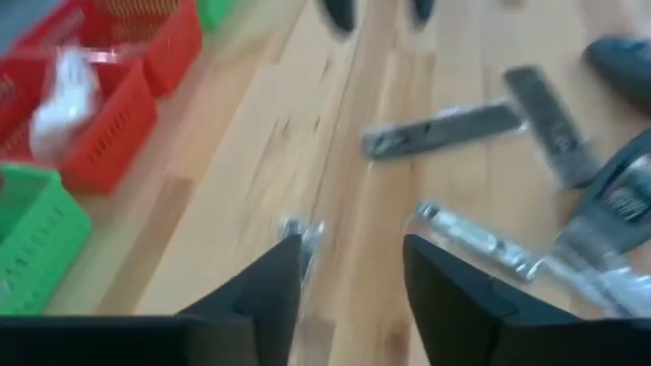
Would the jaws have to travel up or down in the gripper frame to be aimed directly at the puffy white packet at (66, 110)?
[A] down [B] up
B
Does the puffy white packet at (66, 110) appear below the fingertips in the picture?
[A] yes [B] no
B
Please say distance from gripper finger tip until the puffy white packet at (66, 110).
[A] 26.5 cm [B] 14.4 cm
A
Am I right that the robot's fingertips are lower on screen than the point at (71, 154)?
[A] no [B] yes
B
